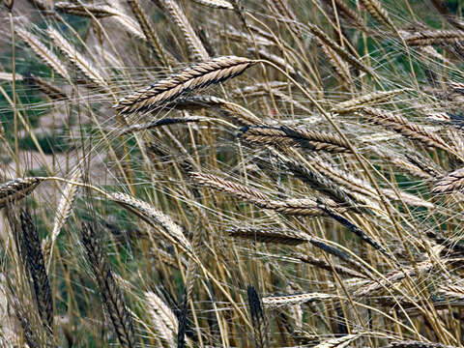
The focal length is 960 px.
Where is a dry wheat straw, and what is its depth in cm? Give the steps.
Position in the image: (184, 83)
Edges: (116, 108), (251, 60)
Size in pixels = sqrt((251 - 116)^2 + (108 - 60)^2) = 143 px
Physical size ≈ 8.0 cm
Depth = focal length * physical size / size in pixels = 960 * 8.0 / 143 = 53.7 cm
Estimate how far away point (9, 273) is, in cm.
57.3
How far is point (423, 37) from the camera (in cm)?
68.7
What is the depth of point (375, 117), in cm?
56.7
